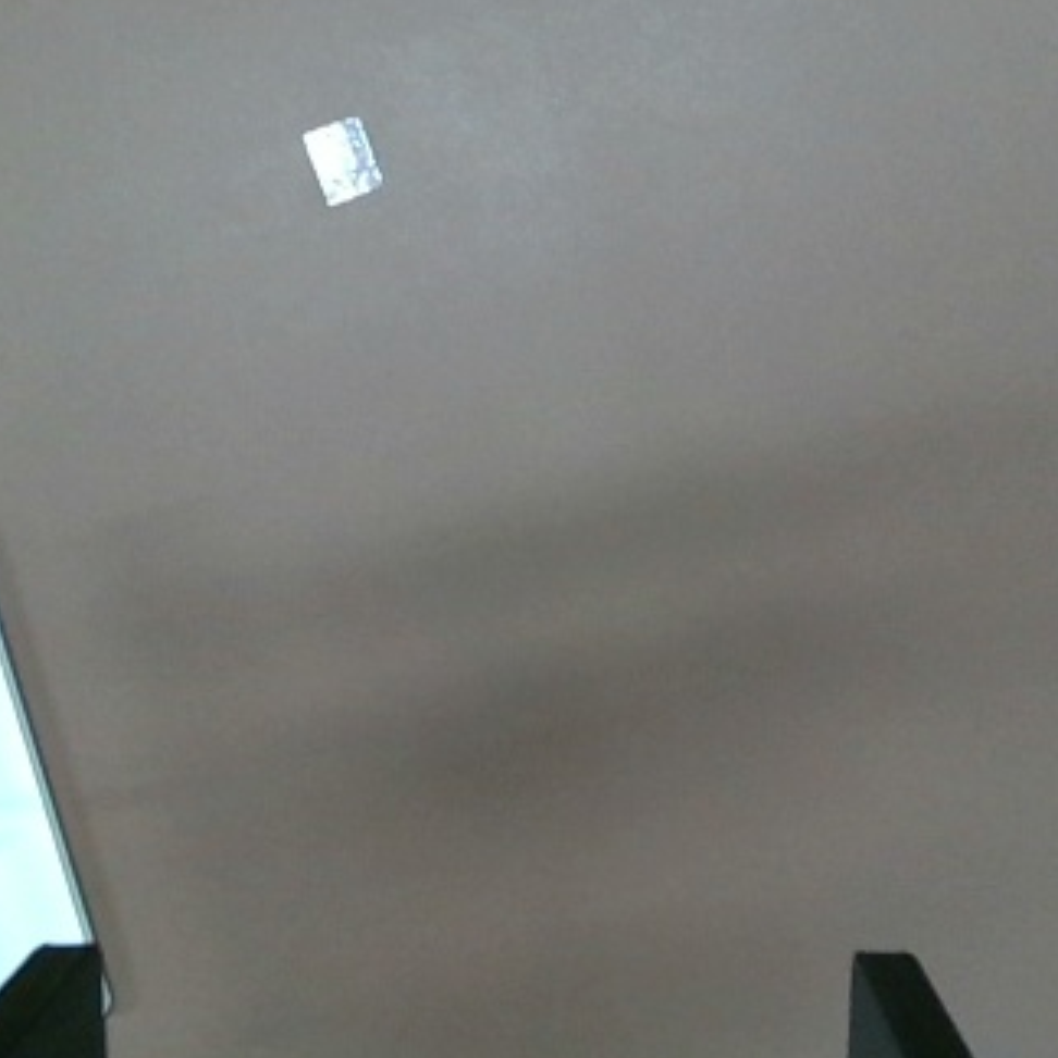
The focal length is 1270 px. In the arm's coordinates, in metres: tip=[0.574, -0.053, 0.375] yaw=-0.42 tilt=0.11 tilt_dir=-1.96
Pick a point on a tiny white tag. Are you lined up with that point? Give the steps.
Tiny white tag: at (344, 164)
Spot straight below the gripper: (534, 468)
Error right in the picture ≈ -0.074 m
Error up in the picture ≈ 0.126 m
Picture right, in the arm's axes = (cos(yaw), sin(yaw)) = (cos(-0.42), sin(-0.42)) = (0.913, -0.408)
Picture up, in the arm's axes = (-sin(yaw), cos(yaw)) = (0.408, 0.913)
Move = error right × picture right + error up × picture up = -0.074 × (0.913, -0.408) + 0.126 × (0.408, 0.913) = (-0.016, 0.145) m
Goal = tip + move = (0.574, -0.053) + (-0.016, 0.145) = (0.558, 0.092) m
Distance to move = √((-0.016)² + 0.145²) = 0.146 m
Lined up (within 0.02 m)? 0.146 ≥ 0.02, so no
